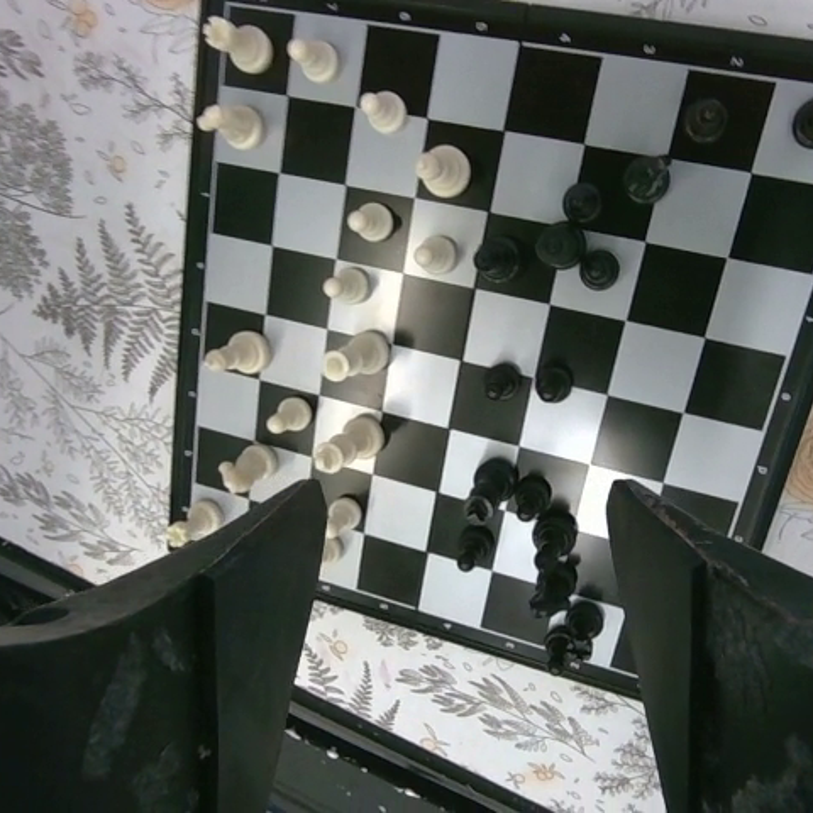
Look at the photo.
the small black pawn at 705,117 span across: 0.6 inches
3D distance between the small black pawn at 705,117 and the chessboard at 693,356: 3.5 inches
